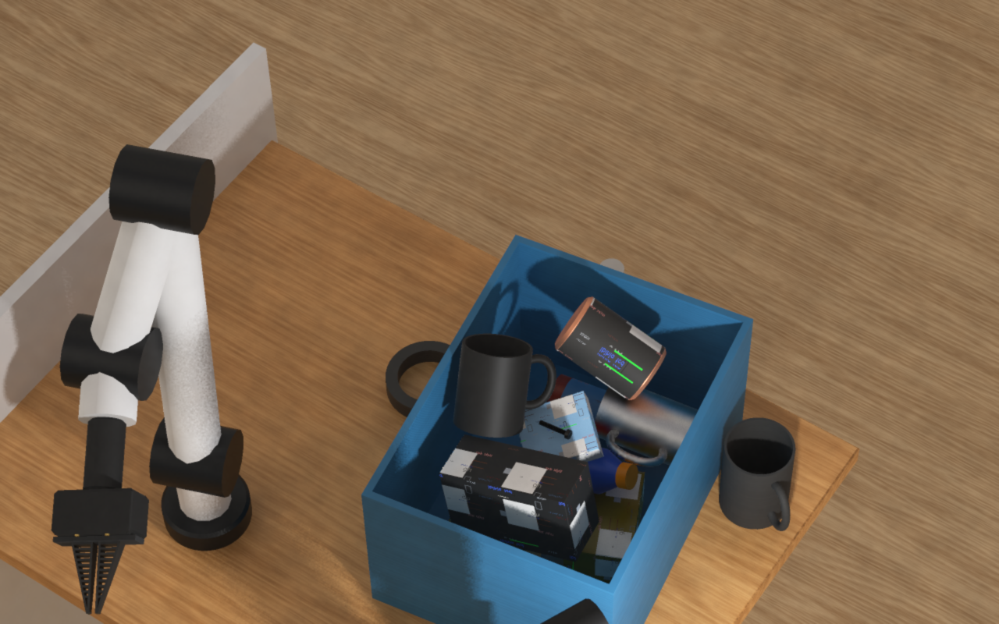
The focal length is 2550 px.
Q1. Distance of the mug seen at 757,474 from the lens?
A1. 9.6 feet

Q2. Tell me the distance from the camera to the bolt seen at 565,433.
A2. 9.5 feet

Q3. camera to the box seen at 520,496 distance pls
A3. 9.2 feet

